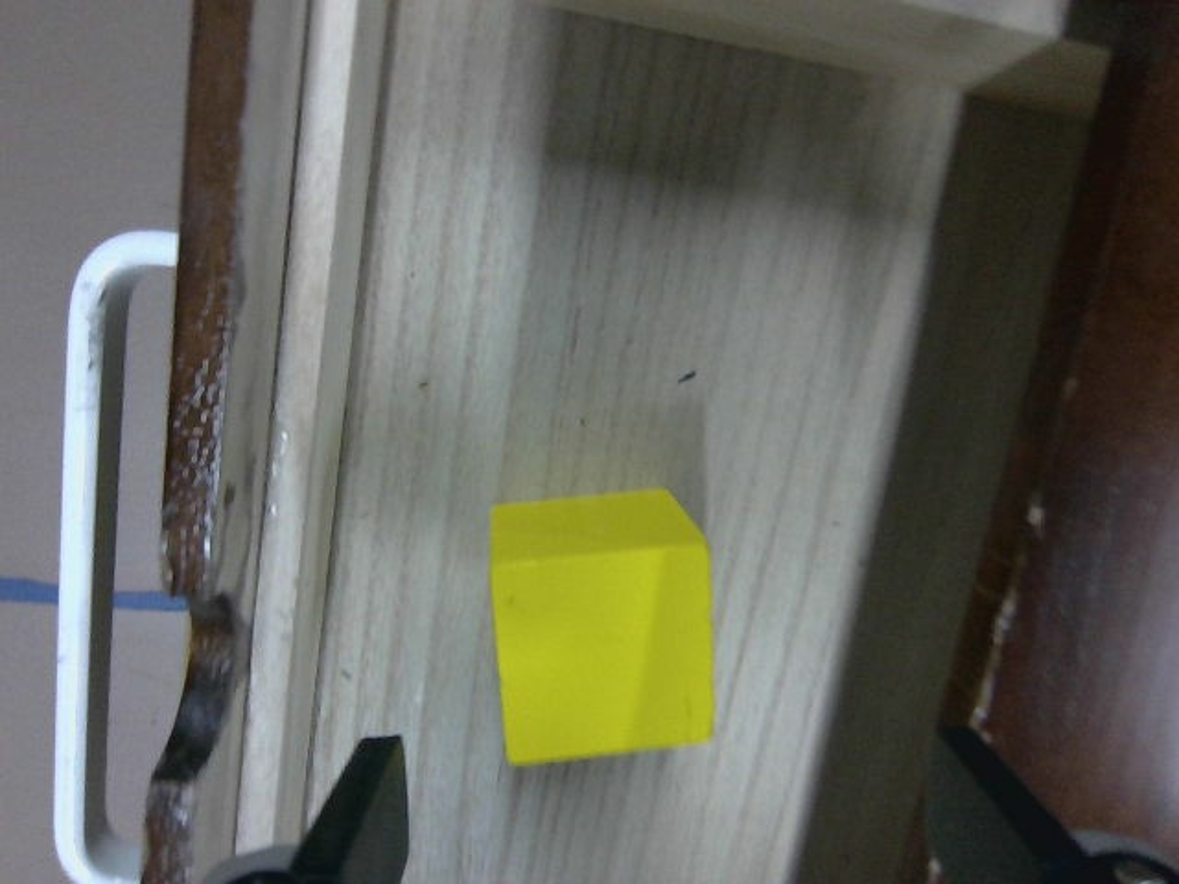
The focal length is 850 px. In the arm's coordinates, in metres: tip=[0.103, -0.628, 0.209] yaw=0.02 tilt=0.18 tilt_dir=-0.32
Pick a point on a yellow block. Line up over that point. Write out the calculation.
Yellow block: at (599, 579)
Where the gripper would land: (623, 671)
Error right in the picture ≈ -0.006 m
Error up in the picture ≈ 0.022 m
Picture right, in the arm's axes = (cos(yaw), sin(yaw)) = (cos(0.02), sin(0.02)) = (1.000, 0.020)
Picture up, in the arm's axes = (-sin(yaw), cos(yaw)) = (-0.020, 1.000)
Move = error right × picture right + error up × picture up = -0.006 × (1.000, 0.020) + 0.022 × (-0.020, 1.000) = (-0.006, 0.022) m
Target = tip + move = (0.103, -0.628) + (-0.006, 0.022) = (0.097, -0.606) m
Distance to move = √((-0.006)² + 0.022²) = 0.023 m
Lined up before moving (within 0.02 m)? 0.023 ≥ 0.02, so no
